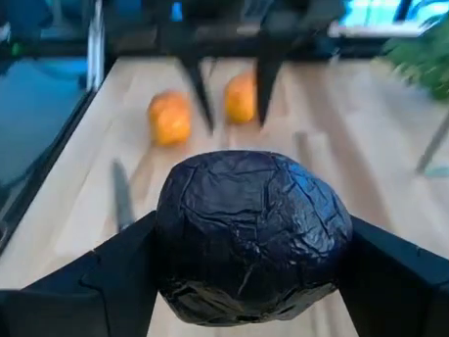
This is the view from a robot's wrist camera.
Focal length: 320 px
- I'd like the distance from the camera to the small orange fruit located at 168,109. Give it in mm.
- 407 millimeters
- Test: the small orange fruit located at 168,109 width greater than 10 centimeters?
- no
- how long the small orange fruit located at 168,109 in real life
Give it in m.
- 0.08 meters
